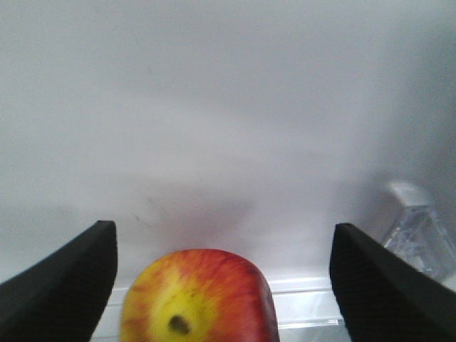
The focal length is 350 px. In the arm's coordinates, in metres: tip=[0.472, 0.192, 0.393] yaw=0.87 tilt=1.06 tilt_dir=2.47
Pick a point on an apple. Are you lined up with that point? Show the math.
Apple: at (195, 295)
Where the gripper would land if it went straight down: (231, 290)
Error right in the image ≈ -0.016 m
Error up in the image ≈ -0.002 m
Image right, in the arm's axes = (cos(yaw), sin(yaw)) = (cos(0.87), sin(0.87)) = (0.645, 0.764)
Image up, in the arm's axes = (-sin(yaw), cos(yaw)) = (-0.764, 0.645)
Move = error right × image right + error up × image up = -0.016 × (0.645, 0.764) + (-0.002) × (-0.764, 0.645) = (-0.009, -0.014) m
Goal = tip + move = (0.472, 0.192) + (-0.009, -0.014) = (0.463, 0.178) m
Distance to move = √((-0.009)² + (-0.014)²) = 0.017 m
Lined up (within 0.02 m)? 0.017 < 0.02, so yes
